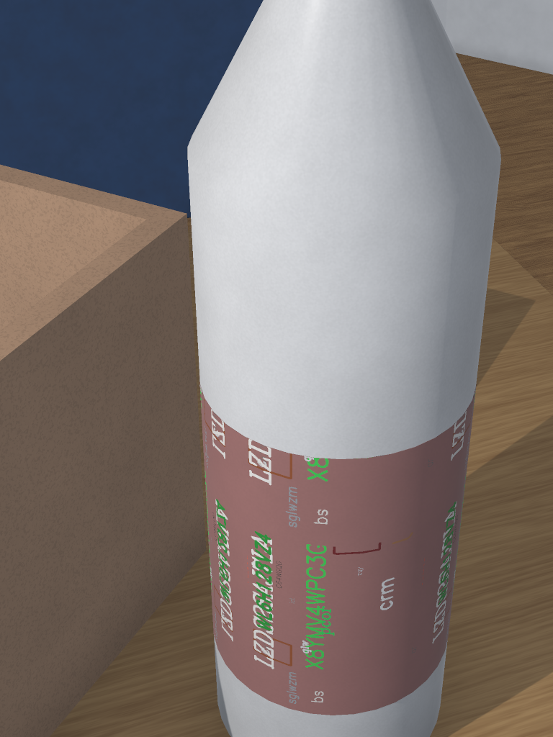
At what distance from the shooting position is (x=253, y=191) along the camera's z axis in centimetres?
30.7

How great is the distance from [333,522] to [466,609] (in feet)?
0.550

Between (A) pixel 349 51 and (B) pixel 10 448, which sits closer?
(A) pixel 349 51

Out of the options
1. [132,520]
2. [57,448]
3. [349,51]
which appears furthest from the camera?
[132,520]

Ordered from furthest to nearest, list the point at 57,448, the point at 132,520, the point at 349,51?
the point at 132,520 > the point at 57,448 > the point at 349,51

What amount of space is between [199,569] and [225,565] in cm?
13.0

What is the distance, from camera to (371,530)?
0.363 metres

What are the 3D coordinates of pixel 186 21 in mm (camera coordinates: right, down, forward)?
(-184, -706, 2423)

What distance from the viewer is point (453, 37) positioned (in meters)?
3.475

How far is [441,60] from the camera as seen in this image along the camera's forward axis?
1.007 feet

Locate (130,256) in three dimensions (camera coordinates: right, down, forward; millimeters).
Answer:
(-50, -39, 412)

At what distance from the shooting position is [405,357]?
329 millimetres

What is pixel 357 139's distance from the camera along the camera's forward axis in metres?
0.298

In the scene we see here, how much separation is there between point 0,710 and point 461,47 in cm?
329.7

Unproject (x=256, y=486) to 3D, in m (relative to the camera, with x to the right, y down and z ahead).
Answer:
(-0.006, 0.036, 0.362)

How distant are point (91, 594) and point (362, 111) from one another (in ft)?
0.770

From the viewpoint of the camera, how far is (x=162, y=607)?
1.666 feet

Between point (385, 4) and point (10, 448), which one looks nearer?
point (385, 4)

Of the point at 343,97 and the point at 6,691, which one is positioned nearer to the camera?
the point at 343,97

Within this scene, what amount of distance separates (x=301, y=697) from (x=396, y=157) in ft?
0.657

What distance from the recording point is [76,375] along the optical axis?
15.79 inches

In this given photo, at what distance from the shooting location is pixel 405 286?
315 mm

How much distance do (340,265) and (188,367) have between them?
173mm
